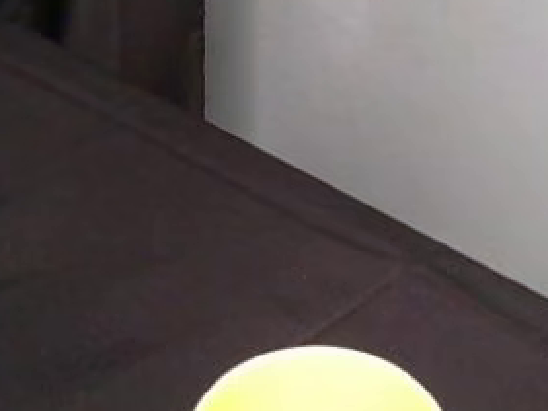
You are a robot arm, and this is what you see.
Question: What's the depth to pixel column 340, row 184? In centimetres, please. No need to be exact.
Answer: 92cm

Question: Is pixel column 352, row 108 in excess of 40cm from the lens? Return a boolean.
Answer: true

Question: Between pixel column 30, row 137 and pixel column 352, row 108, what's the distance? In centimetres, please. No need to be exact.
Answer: 40cm

